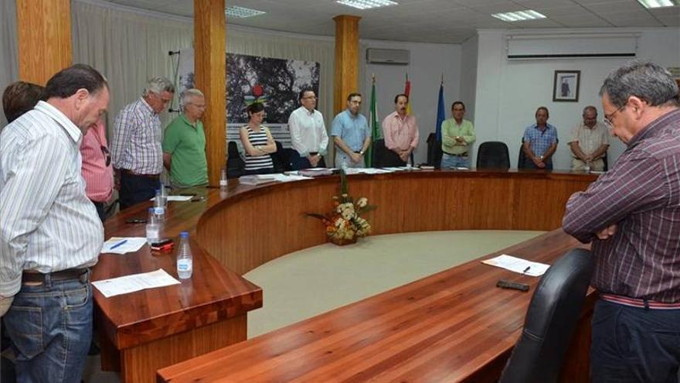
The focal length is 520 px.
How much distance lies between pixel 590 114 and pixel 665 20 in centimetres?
167

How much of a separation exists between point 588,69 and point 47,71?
7381 mm

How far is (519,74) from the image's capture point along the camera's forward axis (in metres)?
8.24

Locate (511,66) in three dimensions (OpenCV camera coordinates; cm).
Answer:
(273, -198, 826)

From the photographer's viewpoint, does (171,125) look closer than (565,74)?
Yes

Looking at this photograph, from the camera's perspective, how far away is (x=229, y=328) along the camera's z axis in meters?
1.81

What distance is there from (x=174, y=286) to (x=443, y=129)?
526 centimetres

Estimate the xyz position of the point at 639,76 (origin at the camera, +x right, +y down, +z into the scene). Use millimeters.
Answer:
(845, -323, 1462)

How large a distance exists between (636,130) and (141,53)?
657cm

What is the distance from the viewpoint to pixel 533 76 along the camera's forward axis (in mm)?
8164

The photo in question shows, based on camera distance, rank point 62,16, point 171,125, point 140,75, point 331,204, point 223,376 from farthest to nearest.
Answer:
point 140,75
point 331,204
point 171,125
point 62,16
point 223,376

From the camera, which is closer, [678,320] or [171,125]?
[678,320]

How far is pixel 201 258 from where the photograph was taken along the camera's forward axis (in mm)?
2270

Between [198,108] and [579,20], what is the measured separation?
220 inches

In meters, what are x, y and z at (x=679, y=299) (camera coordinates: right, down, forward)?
(0.96, 0.31, 1.46)

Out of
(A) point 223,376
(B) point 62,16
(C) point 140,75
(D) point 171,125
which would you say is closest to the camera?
(A) point 223,376

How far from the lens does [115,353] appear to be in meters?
2.10

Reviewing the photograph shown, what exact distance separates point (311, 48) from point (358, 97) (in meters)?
3.22

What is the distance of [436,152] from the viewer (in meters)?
8.54

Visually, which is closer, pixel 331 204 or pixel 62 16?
pixel 62 16

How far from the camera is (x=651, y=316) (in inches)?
57.6

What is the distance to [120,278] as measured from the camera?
1.96 metres

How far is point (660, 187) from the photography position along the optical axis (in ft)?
4.50
